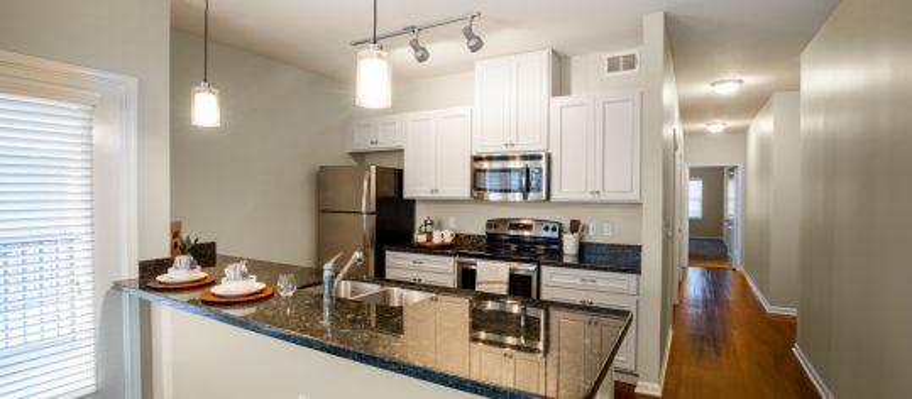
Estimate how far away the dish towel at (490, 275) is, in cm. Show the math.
Edges: (475, 278), (509, 278)
Actual span ≈ 27.3 cm
Span in the image = 509 - 475 = 34 px
Focal length ≈ 440 px
Depth = focal length * actual span / span in the image = 440 * 27.3 / 34 = 353.3 cm
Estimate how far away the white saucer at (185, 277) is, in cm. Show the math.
Edges: (155, 278), (208, 276)
Actual span ≈ 26.9 cm
Span in the image = sqrt((208 - 155)^2 + (278 - 276)^2) = 53 px
Depth = focal length * actual span / span in the image = 440 * 26.9 / 53 = 223.3 cm
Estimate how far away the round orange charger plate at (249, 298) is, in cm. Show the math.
Edges: (199, 298), (274, 293)
Actual span ≈ 33.8 cm
Span in the image = sqrt((274 - 199)^2 + (298 - 293)^2) = 75 px
Depth = focal length * actual span / span in the image = 440 * 33.8 / 75 = 198.3 cm
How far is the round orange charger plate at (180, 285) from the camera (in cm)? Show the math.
Edges: (146, 287), (215, 279)
Actual span ≈ 35.4 cm
Span in the image = sqrt((215 - 146)^2 + (287 - 279)^2) = 69 px
Depth = focal length * actual span / span in the image = 440 * 35.4 / 69 = 225.7 cm
